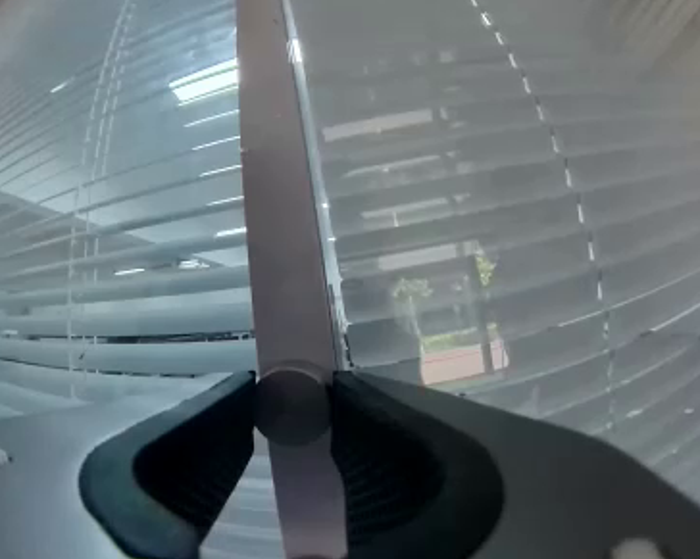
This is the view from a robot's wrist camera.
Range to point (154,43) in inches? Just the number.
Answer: 6.4
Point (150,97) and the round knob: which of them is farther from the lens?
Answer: point (150,97)
